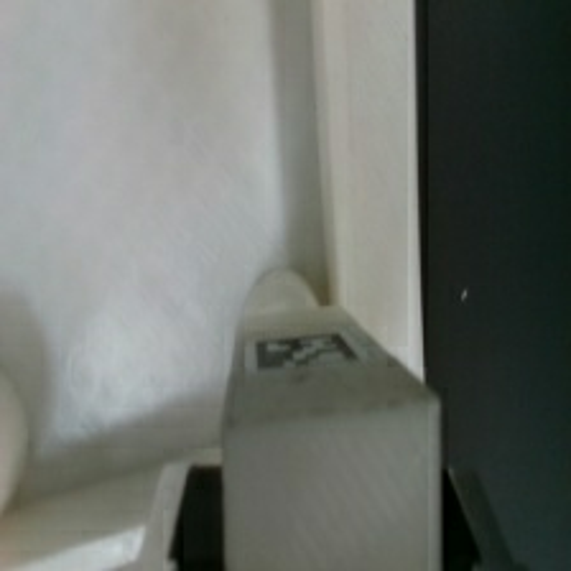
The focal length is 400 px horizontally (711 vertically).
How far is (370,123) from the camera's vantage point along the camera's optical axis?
12.3 cm

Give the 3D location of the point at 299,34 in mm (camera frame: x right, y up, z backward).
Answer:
(3, 49, -142)

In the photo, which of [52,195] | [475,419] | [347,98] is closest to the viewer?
[347,98]

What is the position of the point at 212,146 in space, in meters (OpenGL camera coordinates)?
(-0.028, 0.027, -0.145)

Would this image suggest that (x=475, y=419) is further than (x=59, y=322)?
Yes

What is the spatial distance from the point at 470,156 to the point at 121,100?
0.13 metres

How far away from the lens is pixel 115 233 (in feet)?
0.48

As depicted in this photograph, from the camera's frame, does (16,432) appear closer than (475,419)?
Yes

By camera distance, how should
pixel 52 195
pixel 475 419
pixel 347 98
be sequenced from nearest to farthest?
pixel 347 98
pixel 52 195
pixel 475 419

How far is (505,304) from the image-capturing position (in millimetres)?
164

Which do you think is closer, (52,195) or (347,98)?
(347,98)

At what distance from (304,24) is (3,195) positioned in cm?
11.2

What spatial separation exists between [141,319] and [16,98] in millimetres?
60

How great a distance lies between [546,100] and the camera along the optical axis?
0.15m

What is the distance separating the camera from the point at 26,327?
5.86 inches

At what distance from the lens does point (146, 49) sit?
14.0 cm

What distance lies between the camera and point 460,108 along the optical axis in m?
0.15

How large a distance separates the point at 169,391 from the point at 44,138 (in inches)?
2.62

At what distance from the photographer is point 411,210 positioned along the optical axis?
0.417 feet

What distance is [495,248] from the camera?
16.1 centimetres

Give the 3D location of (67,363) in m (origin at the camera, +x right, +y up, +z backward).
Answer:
(-0.083, -0.017, -0.152)

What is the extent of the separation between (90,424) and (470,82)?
0.16 m
